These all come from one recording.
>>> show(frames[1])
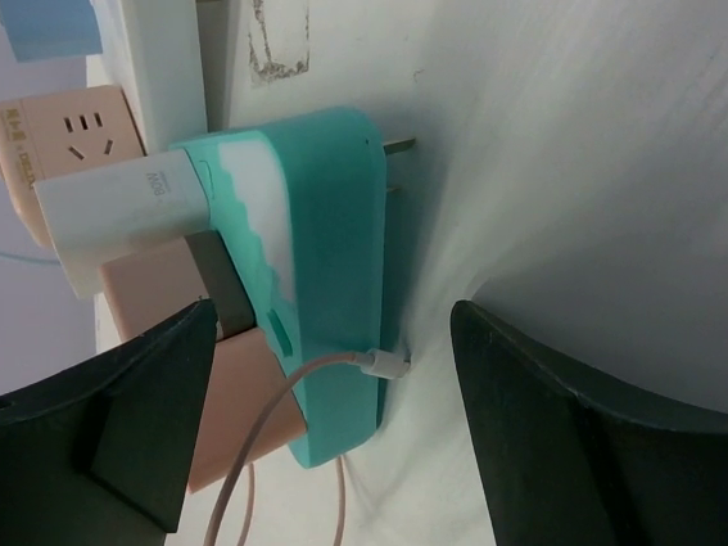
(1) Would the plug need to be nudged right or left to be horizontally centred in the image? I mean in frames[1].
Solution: right
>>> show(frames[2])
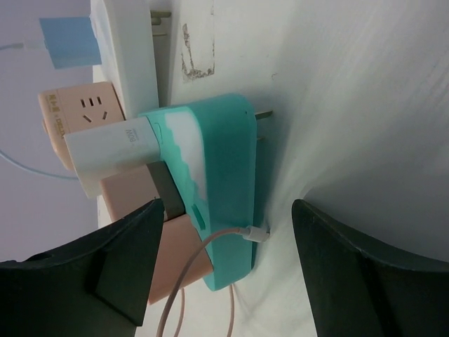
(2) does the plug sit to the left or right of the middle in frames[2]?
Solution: left
